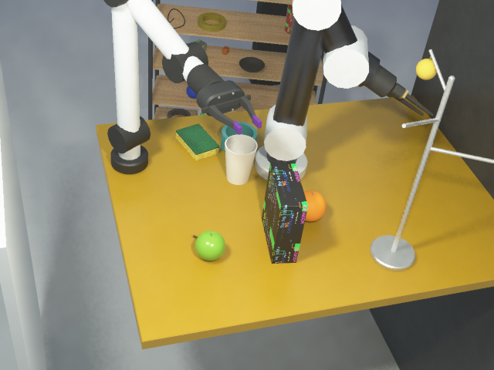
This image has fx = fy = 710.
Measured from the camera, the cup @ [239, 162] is 1.77 m away.
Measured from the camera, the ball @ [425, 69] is 1.43 m away.
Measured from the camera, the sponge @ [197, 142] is 1.90 m away.
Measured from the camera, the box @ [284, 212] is 1.53 m away.
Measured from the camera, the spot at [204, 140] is 1.91 m away.
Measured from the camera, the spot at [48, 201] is 3.01 m away.
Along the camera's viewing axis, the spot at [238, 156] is 1.75 m out.
